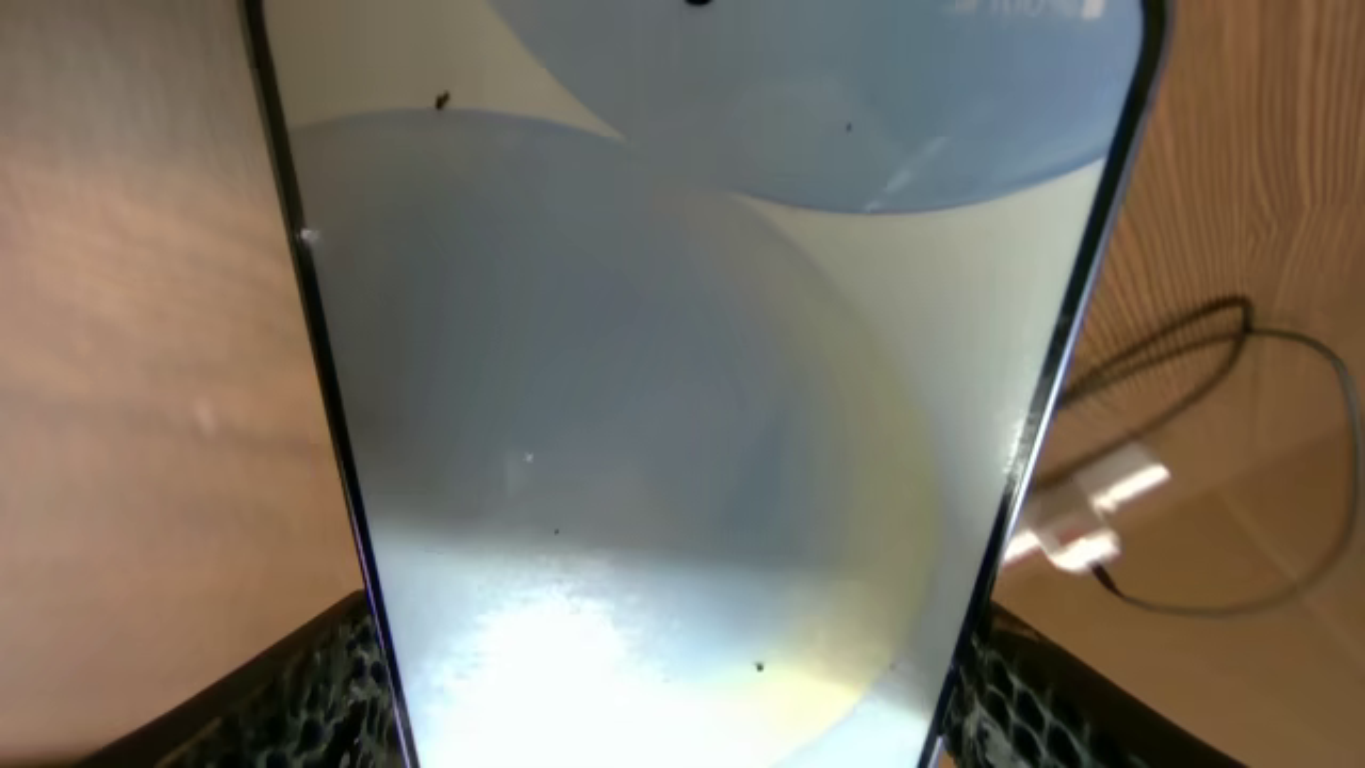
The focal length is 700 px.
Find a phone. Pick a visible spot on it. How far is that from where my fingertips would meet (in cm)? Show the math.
Where the fingertips would meet: at (677, 630), depth ≈ 9.5 cm
Phone: at (698, 231), depth ≈ 6.4 cm
Forward = object depth - fingertip depth = 6.4 - 9.5 = -3.1 cm
Right of the fingertips ≈ 0.2 cm
Down from the fingertips ≈ -4.8 cm
Distance = √(forward² + right² + down²) = √((-3.1)² + 0.2² + (-4.8)²) = 5.7 cm
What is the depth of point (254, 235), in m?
0.150
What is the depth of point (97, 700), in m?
0.310
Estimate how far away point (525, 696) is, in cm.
9.0
